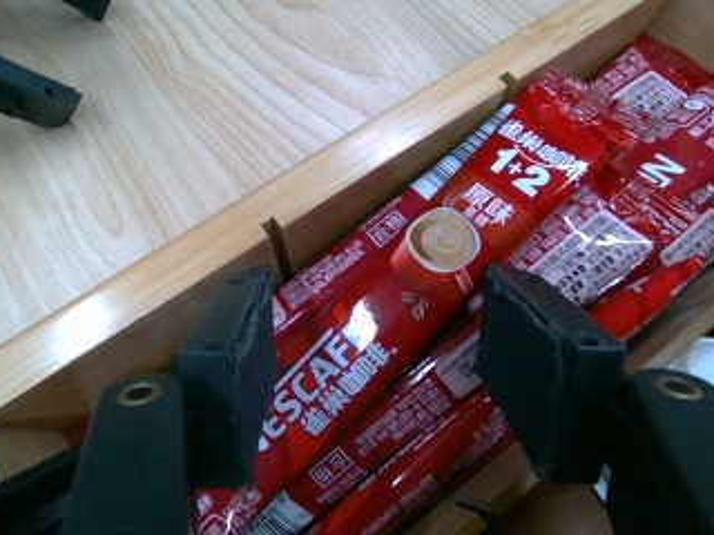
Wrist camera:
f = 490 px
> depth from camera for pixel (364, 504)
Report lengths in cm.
10.3 centimeters
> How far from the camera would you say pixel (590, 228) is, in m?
0.110 meters
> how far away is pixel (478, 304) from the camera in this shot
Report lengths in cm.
10.7 centimeters
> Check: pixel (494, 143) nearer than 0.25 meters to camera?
yep
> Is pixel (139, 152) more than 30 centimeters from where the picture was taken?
nope
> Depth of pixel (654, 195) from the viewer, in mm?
116 millimeters
